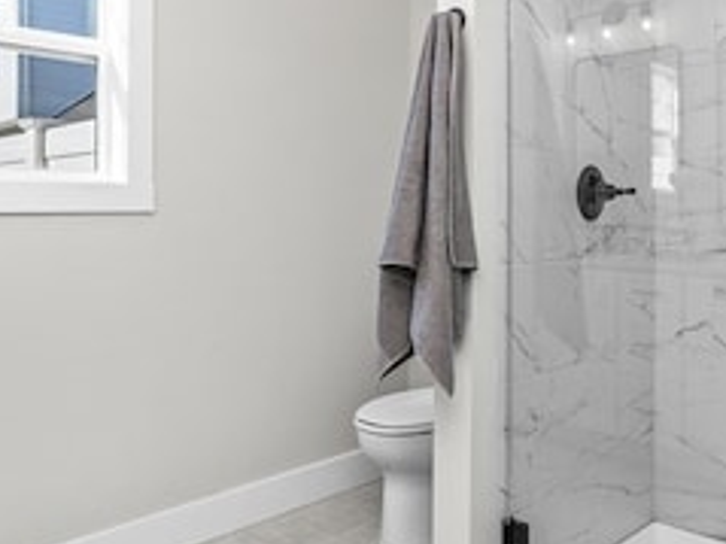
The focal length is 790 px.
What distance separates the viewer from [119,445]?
98.6 inches

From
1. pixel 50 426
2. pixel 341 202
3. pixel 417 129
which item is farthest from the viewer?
pixel 341 202

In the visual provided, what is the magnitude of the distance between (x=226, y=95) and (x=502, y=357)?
134cm

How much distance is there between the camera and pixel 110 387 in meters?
2.47

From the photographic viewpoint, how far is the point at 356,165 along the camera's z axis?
3.11 meters

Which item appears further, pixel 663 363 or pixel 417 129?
pixel 663 363

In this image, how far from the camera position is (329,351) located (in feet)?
10.1

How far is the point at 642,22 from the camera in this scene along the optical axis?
2122 mm

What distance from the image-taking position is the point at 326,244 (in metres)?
3.04

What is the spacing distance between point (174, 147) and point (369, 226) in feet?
2.98

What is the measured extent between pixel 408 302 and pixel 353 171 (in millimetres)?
1211

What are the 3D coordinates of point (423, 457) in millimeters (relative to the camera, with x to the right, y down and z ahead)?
(194, 545, 2483)

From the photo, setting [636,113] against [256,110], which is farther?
[256,110]

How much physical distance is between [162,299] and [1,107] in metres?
0.76

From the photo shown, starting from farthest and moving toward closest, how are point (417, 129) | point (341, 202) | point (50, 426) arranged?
point (341, 202) → point (50, 426) → point (417, 129)

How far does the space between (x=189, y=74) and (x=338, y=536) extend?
1592 millimetres

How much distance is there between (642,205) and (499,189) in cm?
54

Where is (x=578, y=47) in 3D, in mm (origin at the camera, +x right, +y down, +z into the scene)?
(589, -617, 2058)

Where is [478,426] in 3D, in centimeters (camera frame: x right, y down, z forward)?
(28, 36, 194)

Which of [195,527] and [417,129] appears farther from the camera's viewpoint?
[195,527]

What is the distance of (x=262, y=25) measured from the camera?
8.99 feet

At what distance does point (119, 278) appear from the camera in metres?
2.48

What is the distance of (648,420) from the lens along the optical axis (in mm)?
2443
